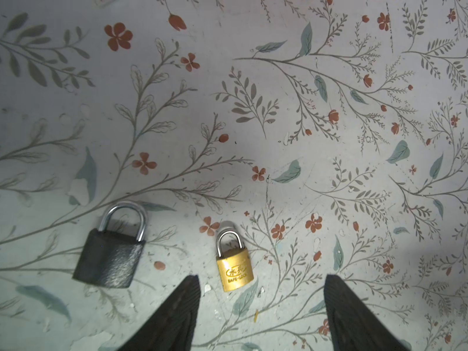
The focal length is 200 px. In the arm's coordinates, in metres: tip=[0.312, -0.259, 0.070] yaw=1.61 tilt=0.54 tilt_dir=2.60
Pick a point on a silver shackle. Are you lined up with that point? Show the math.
Silver shackle: pixel (142, 221)
Going straight down, the gripper lands at: (234, 239)
Gap right in the image ~ -0.062 m
Gap up in the image ~ 0.021 m
Image right, in the arm's axes = (cos(yaw), sin(yaw)) = (cos(1.61), sin(1.61)) = (-0.039, 0.999)
Image up, in the arm's axes = (-sin(yaw), cos(yaw)) = (-0.999, -0.039)
Move = gap right * image right + gap up * image up = -0.062 * (-0.039, 0.999) + 0.021 * (-0.999, -0.039) = (-0.019, -0.063) m
Target = tip + move = (0.312, -0.259) + (-0.019, -0.063) = (0.293, -0.322) m
Length of the move = sqrt((-0.019)**2 + (-0.063)**2) = 0.066 m
Lined up (within 0.02 m)? 0.066 >= 0.02, so no
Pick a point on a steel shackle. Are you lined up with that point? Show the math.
Steel shackle: pixel (231, 232)
Going straight down, the gripper lands at: (234, 239)
Gap right in the image ~ -0.003 m
Gap up in the image ~ 0.006 m
Image right, in the arm's axes = (cos(yaw), sin(yaw)) = (cos(1.61), sin(1.61)) = (-0.039, 0.999)
Image up, in the arm's axes = (-sin(yaw), cos(yaw)) = (-0.999, -0.039)
Move = gap right * image right + gap up * image up = -0.003 * (-0.039, 0.999) + 0.006 * (-0.999, -0.039) = (-0.006, -0.003) m
Target = tip + move = (0.312, -0.259) + (-0.006, -0.003) = (0.306, -0.262) m
Length of the move = sqrt((-0.006)**2 + (-0.003)**2) = 0.007 m
Lined up (within 0.02 m)? 0.007 < 0.02, so yes
